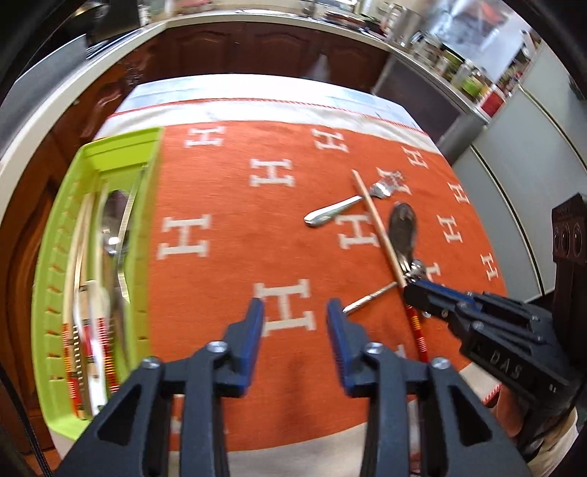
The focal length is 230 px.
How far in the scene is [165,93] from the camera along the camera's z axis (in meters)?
0.297

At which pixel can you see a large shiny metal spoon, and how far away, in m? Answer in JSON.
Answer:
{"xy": [109, 220], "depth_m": 0.156}

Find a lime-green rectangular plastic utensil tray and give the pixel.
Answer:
(48,257)

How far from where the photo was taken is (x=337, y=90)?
1.347 feet

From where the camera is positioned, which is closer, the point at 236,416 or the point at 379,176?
the point at 236,416

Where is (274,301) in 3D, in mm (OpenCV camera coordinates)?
(-15, 43, 183)

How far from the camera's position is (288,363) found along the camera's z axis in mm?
162

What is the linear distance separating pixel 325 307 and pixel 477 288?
0.245 meters

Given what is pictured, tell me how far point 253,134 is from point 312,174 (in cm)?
9.9

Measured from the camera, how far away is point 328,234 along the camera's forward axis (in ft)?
0.732

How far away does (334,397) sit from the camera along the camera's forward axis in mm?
155

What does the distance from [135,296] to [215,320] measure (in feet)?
0.217

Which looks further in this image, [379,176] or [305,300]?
[379,176]

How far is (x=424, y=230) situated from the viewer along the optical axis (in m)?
0.259

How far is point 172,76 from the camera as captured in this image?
2.340 ft

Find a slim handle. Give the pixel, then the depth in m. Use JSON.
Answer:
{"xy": [369, 298], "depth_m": 0.199}

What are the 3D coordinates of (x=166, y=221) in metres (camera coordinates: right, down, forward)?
(-0.121, -0.027, 0.192)

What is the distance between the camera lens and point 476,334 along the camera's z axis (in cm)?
7.9

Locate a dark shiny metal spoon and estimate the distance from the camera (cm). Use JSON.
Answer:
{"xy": [403, 227], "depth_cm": 21.6}

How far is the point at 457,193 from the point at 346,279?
1.028 feet

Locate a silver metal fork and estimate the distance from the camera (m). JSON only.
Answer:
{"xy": [332, 211], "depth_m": 0.234}

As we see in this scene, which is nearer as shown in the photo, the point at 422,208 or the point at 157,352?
the point at 157,352
